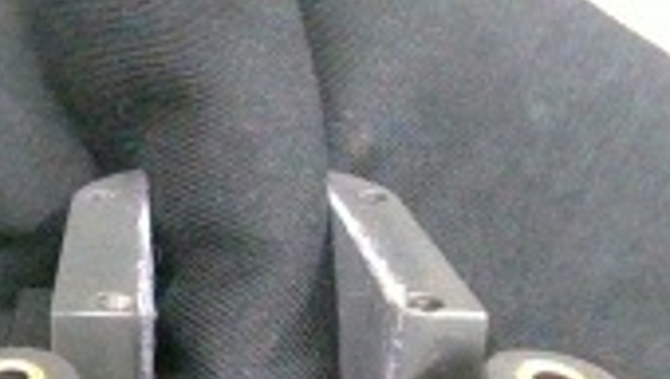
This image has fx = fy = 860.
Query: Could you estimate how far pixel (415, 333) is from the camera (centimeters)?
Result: It's 8.2 cm away.
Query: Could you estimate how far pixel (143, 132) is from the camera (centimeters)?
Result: It's 10.9 cm away.
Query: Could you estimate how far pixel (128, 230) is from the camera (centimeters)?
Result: It's 9.0 cm away.
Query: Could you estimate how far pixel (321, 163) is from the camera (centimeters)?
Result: It's 11.3 cm away.
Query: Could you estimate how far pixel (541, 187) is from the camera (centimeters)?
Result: It's 15.4 cm away.
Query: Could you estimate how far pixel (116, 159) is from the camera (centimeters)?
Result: It's 11.4 cm away.
